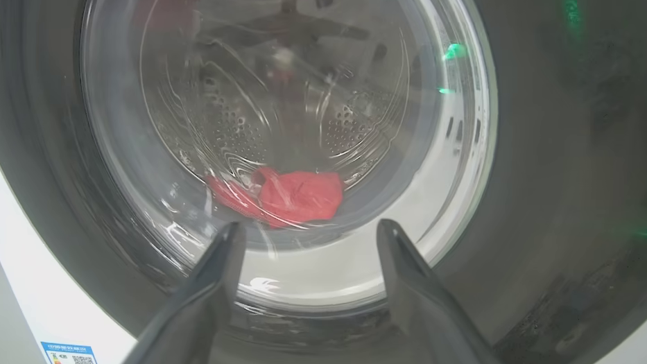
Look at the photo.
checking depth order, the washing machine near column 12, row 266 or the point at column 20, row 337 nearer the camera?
The washing machine near column 12, row 266 is nearer.
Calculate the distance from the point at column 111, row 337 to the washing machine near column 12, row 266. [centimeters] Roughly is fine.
About 15 cm, straight-line.
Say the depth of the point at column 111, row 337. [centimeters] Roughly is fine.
Roughly 42 cm.
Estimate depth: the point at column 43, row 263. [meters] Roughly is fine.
0.36 m.
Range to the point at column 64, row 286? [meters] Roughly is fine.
Close to 0.38 m.
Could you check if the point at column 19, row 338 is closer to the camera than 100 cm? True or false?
true
